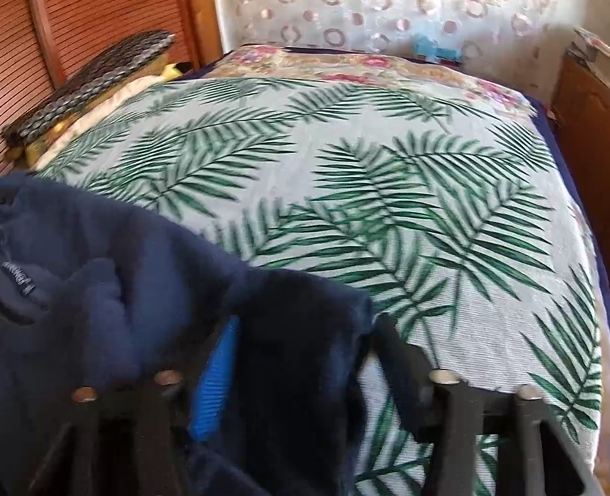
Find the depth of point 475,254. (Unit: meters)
I'd estimate 0.141 meters.

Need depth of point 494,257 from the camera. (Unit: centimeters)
13.9 centimeters from the camera.

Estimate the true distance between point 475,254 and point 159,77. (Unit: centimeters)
I get 49.9 centimeters.

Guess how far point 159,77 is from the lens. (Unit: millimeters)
It's about 399 millimeters away.

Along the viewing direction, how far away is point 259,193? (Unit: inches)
It's about 7.1 inches away.

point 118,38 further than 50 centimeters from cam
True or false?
True

